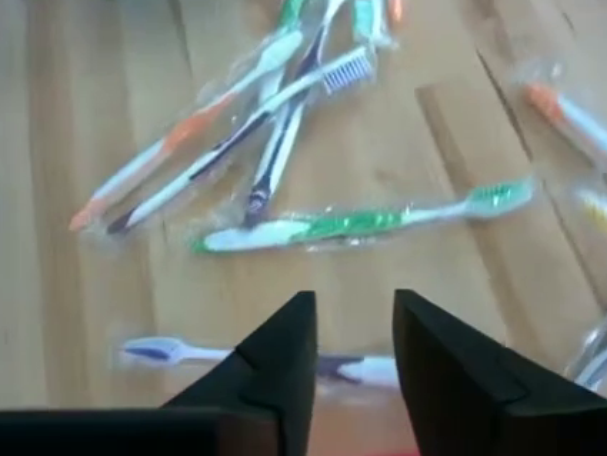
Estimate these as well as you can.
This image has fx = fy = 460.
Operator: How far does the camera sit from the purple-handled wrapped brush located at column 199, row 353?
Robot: About 24.5 cm
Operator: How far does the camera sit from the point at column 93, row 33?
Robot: About 34.8 cm
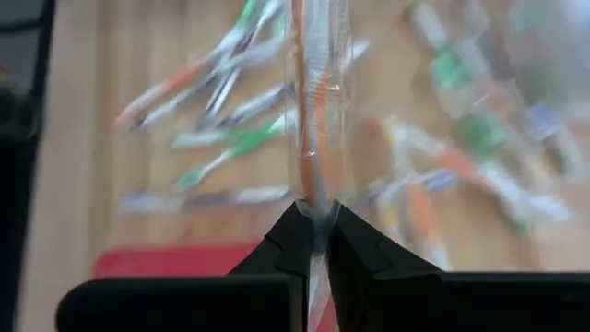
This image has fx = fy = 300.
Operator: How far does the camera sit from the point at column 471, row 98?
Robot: About 29.9 cm
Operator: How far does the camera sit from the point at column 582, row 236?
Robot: About 25.8 cm
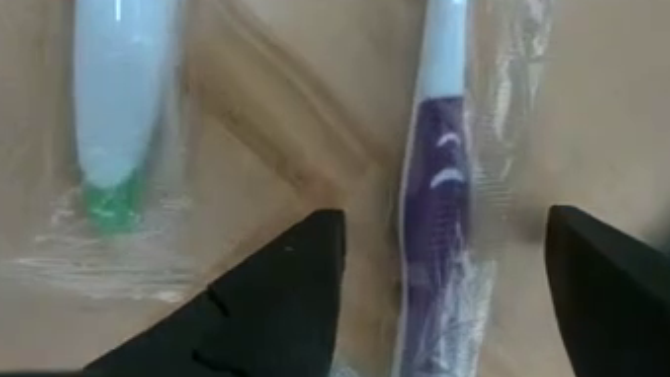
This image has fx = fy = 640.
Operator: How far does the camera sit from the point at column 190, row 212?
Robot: About 9.8 cm
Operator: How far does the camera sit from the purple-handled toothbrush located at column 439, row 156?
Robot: About 9.1 cm
